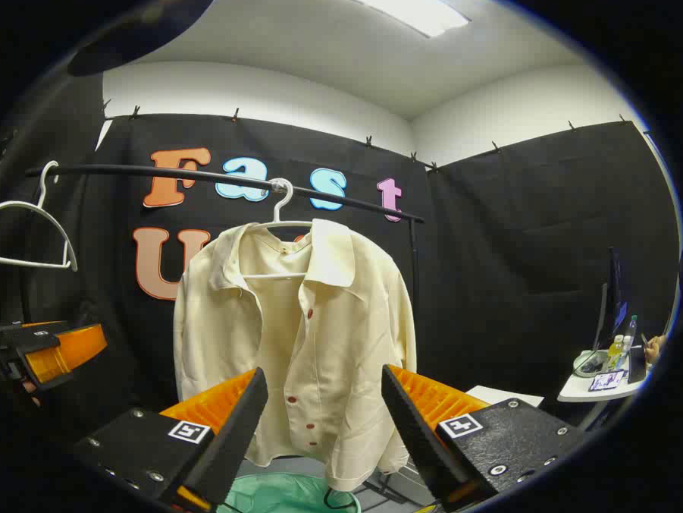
<question>Distance from camera: which is greater, the rail at pixel (172, 174) or the spot at pixel (194, 239)?</question>
<answer>the spot at pixel (194, 239)</answer>
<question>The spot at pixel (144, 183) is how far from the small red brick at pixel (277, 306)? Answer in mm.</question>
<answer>not found</answer>
